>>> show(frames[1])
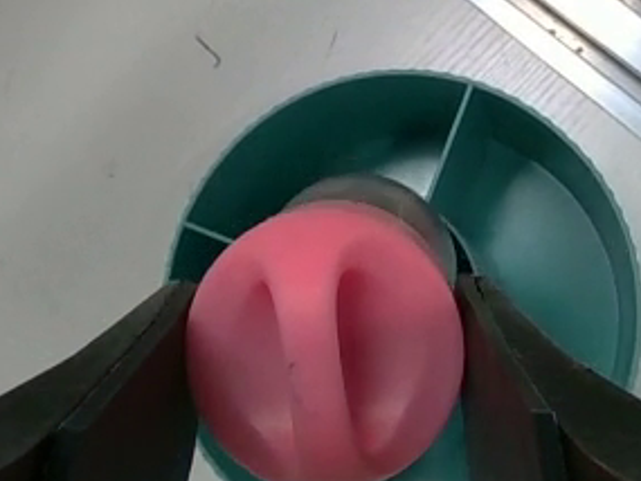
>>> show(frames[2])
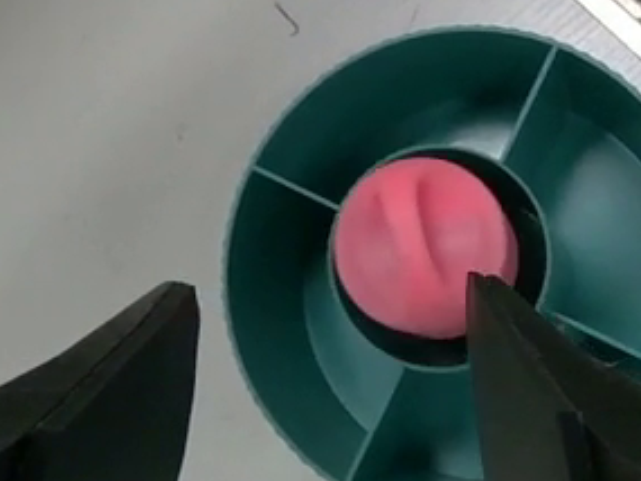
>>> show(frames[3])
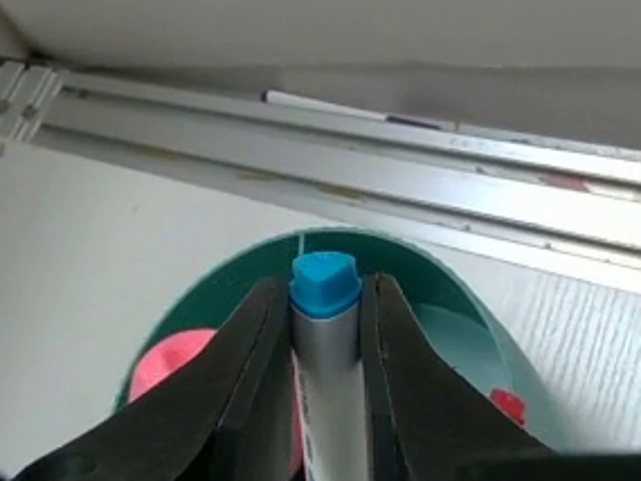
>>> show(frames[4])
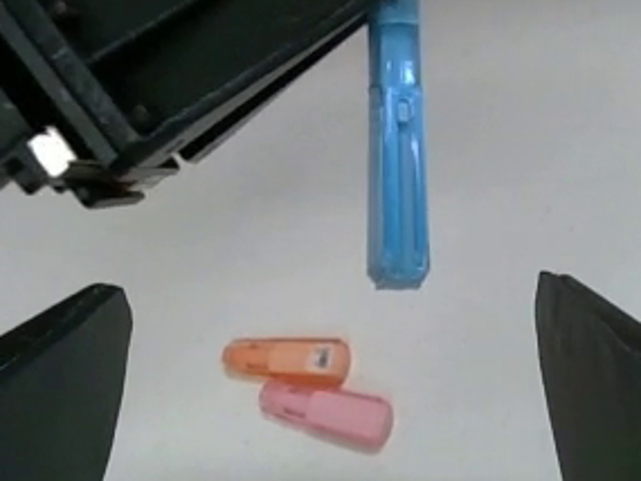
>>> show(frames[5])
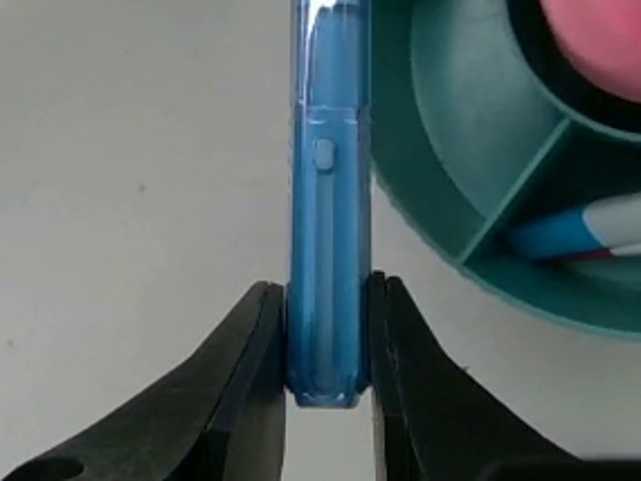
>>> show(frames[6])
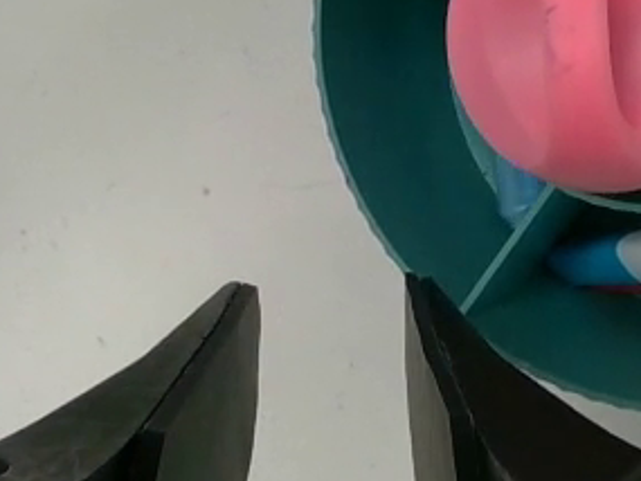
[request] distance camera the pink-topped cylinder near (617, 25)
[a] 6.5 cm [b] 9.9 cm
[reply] [b] 9.9 cm
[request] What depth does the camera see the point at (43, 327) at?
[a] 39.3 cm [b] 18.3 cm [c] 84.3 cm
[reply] [a] 39.3 cm
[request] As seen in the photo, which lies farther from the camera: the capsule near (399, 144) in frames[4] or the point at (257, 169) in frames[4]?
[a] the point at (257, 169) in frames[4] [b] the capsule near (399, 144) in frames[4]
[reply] [a] the point at (257, 169) in frames[4]
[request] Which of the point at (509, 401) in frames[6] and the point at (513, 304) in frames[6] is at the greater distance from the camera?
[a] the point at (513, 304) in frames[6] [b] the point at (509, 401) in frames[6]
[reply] [a] the point at (513, 304) in frames[6]
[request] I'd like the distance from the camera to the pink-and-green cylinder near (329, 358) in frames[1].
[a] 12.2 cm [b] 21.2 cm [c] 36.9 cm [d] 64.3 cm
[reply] [a] 12.2 cm
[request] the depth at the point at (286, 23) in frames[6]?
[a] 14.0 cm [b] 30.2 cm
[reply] [b] 30.2 cm
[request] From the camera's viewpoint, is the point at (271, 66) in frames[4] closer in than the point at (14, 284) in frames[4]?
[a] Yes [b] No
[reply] [a] Yes
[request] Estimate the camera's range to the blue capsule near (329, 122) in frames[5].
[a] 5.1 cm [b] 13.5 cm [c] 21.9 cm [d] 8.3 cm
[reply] [b] 13.5 cm
